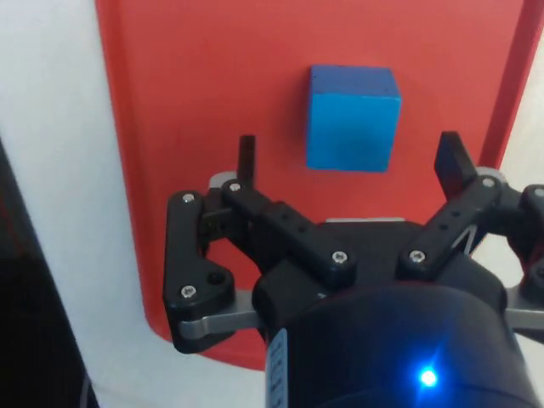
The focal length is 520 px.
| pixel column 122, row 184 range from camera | 39 cm |
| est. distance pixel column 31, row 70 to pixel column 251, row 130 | 15 cm |
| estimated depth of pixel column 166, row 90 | 34 cm |
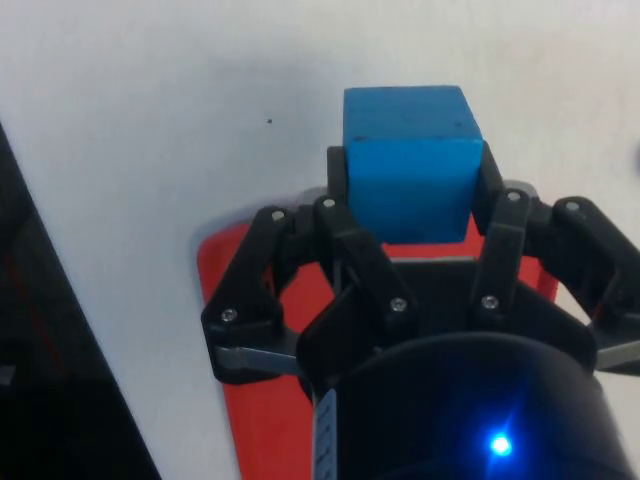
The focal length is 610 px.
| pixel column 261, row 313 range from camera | 15 cm |
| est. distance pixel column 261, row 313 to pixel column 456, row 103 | 11 cm |
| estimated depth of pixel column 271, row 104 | 38 cm |
